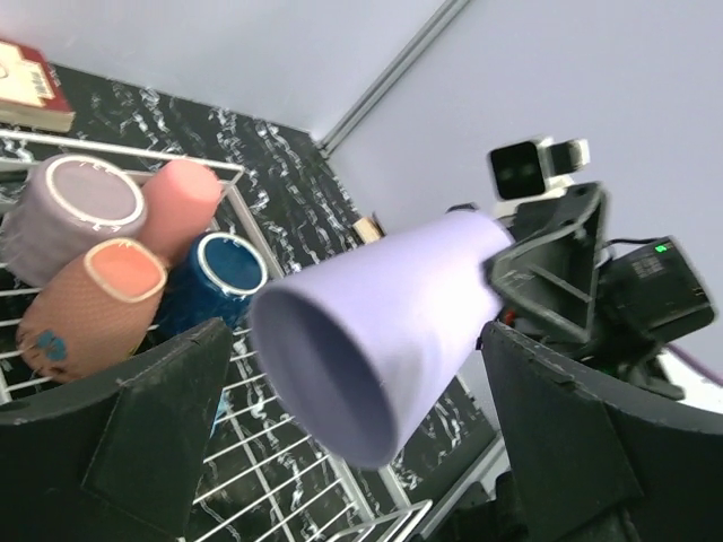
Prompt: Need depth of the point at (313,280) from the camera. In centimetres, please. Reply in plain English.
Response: From the viewpoint of this photo, the point at (313,280) is 16.4 cm away.

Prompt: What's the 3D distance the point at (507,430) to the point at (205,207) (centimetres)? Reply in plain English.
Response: The actual distance between the point at (507,430) and the point at (205,207) is close to 35.3 cm.

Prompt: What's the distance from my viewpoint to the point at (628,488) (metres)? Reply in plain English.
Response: From the viewpoint of this photo, the point at (628,488) is 0.069 m away.

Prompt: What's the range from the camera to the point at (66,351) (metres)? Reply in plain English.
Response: The distance from the camera to the point at (66,351) is 0.308 m.

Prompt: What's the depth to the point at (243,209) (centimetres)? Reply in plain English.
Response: Relative to the camera, the point at (243,209) sits at a depth of 49.5 cm.

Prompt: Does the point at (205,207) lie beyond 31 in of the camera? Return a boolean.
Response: False

